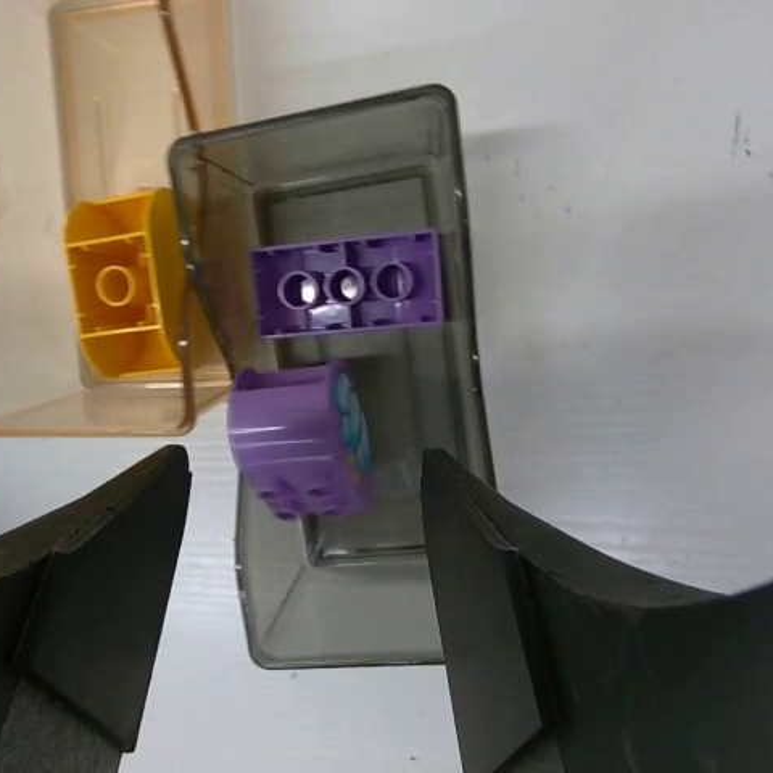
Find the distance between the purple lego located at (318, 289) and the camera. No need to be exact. 206 mm
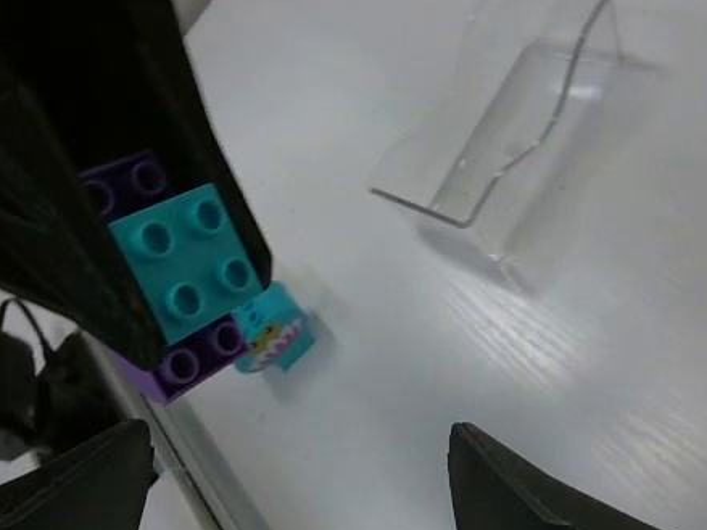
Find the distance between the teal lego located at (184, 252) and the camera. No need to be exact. 158 mm
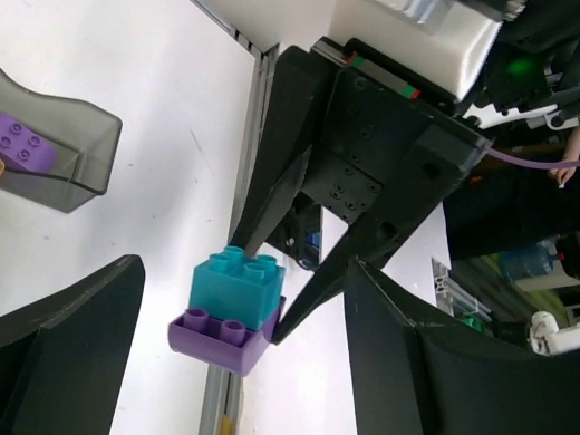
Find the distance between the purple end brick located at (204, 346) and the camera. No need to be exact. 168 mm
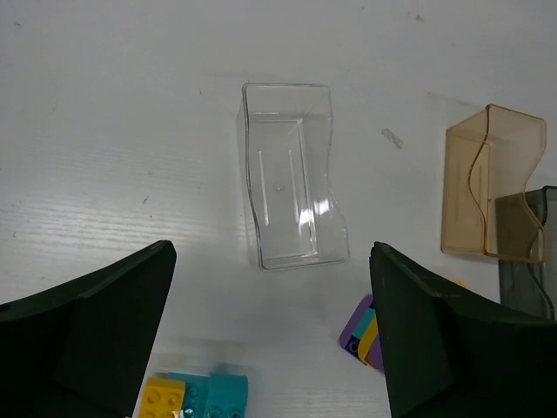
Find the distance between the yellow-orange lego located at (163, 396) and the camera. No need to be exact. 267 mm
